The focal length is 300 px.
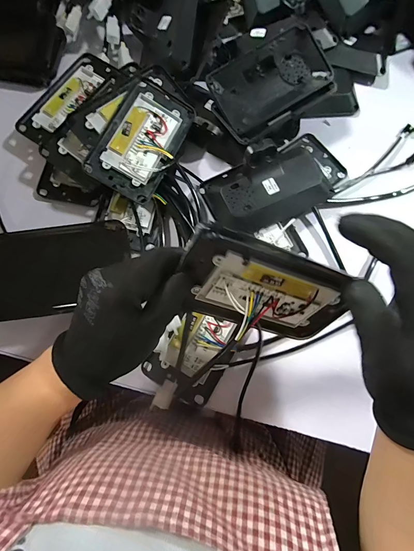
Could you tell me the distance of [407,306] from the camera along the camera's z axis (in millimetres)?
194

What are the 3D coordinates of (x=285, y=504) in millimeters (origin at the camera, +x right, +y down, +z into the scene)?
(62, 180, 237)

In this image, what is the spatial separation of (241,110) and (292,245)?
19.9cm

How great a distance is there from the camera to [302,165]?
0.392 metres

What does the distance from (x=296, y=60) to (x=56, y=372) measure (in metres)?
0.480

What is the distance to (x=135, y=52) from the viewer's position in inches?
18.09

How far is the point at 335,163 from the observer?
1.409 feet

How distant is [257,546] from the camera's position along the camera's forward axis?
0.208 meters

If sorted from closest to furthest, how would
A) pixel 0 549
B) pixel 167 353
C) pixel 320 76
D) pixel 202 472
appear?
pixel 0 549 → pixel 202 472 → pixel 167 353 → pixel 320 76

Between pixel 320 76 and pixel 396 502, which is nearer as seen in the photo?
pixel 396 502

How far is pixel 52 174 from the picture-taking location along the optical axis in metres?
0.413

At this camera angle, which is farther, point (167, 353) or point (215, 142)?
point (215, 142)

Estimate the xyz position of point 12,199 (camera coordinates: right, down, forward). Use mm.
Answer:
(-266, -103, 411)

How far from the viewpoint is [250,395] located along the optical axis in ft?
1.167

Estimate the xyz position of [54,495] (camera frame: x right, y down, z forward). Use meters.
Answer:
(-0.111, 0.160, 0.219)

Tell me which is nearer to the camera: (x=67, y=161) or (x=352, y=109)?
(x=67, y=161)

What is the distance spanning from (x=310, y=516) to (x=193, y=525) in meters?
0.098

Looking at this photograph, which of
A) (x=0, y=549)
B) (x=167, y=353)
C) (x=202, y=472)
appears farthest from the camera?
(x=167, y=353)

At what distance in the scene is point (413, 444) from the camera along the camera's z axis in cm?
21.3

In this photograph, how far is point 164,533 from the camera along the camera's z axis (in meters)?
0.192

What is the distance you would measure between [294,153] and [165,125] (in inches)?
6.83

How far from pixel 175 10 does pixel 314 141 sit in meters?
0.282

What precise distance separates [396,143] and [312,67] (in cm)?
16.2
